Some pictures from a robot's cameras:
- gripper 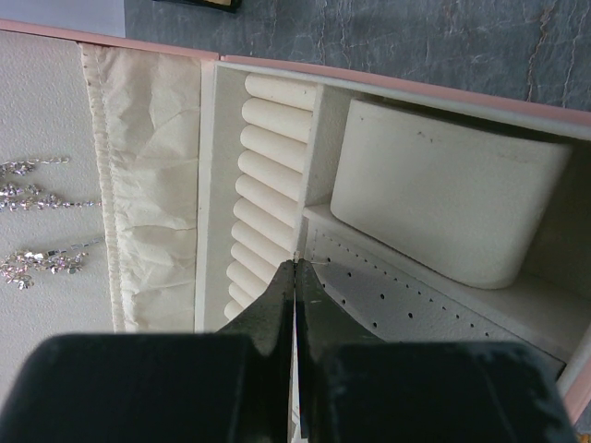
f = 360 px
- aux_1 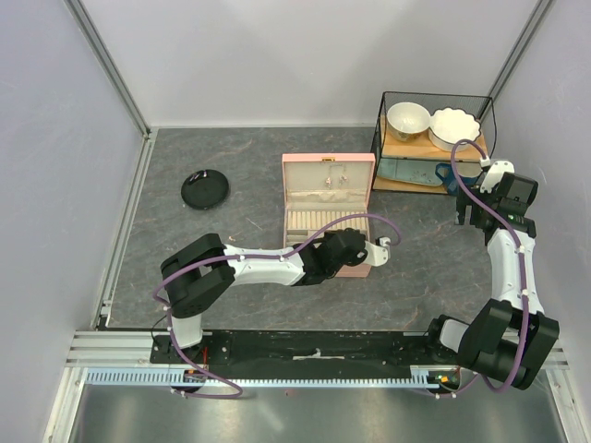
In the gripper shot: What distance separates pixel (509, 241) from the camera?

0.099 m

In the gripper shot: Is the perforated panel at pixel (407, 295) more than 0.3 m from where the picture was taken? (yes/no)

No

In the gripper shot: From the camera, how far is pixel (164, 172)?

0.193 m

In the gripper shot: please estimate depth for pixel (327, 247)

0.146 m

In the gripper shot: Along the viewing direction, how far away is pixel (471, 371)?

0.032 m

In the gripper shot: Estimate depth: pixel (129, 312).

0.217 m

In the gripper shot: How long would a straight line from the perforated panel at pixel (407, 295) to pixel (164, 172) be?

0.140 m

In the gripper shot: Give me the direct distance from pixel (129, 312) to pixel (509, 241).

0.205 m

